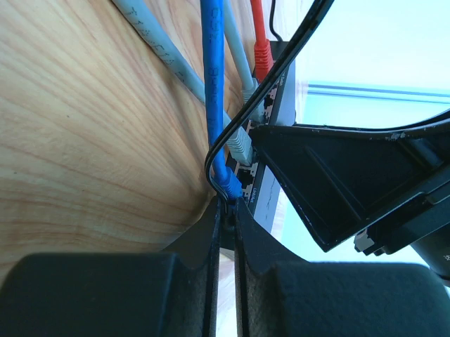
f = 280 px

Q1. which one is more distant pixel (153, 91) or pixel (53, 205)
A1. Pixel (153, 91) is the farther one.

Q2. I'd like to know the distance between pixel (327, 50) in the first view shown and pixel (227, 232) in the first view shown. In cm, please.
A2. About 61.2 centimeters apart.

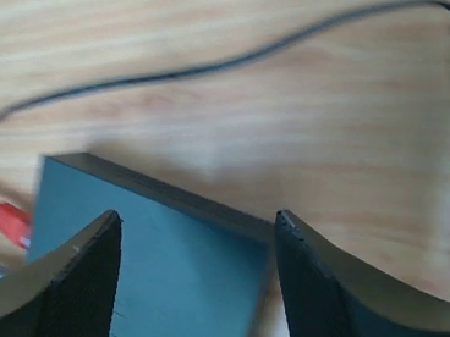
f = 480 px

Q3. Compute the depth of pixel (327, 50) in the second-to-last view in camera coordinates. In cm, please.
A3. I'd say 62.6 centimeters.

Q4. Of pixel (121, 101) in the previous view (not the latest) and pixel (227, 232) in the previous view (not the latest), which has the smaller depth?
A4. Pixel (121, 101) in the previous view (not the latest) is nearer.

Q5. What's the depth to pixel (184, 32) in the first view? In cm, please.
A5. I'd estimate 10.3 centimeters.

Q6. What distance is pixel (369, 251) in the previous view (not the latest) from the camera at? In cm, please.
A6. About 14.5 centimeters from the camera.

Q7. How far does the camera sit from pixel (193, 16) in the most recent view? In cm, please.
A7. Roughly 18.1 centimeters from the viewpoint.

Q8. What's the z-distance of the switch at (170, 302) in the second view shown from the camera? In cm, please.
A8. The switch at (170, 302) in the second view shown sits about 16.6 centimeters away.

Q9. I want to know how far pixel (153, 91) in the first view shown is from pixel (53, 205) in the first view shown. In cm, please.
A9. Best guess: 4.7 centimeters.

